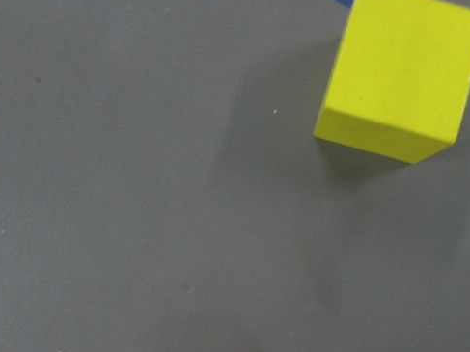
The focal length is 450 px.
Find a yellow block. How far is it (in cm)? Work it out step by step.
Location: (402, 74)
Edges: (337, 57), (468, 93)
Span in pixels = sqrt((468 - 337)^2 + (93 - 57)^2) = 136 px
Actual span ≈ 4.8 cm
Distance from the camera = focal length * actual span / span in pixels = 450 * 4.8 / 136 = 15.9 cm
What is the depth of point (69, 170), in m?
0.210
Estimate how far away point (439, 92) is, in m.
0.160
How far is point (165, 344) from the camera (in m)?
0.206
